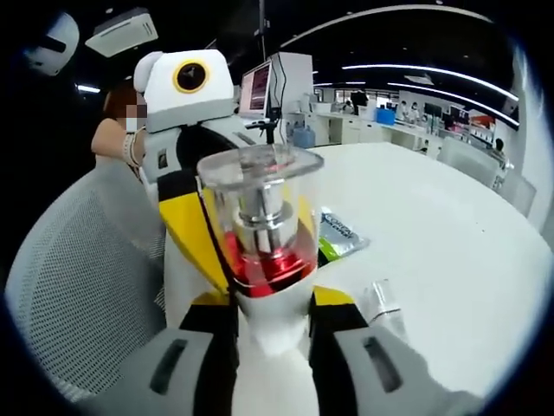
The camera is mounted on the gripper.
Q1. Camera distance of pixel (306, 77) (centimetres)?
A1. Approximately 379.6 cm

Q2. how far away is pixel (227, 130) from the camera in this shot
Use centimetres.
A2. Approximately 13.5 cm

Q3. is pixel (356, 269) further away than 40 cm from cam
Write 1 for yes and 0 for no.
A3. 0

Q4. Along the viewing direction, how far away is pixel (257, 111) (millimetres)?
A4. Approximately 645 mm

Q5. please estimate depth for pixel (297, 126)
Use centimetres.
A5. Approximately 391.8 cm

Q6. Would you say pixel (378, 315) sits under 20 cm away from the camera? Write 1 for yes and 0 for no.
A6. 1

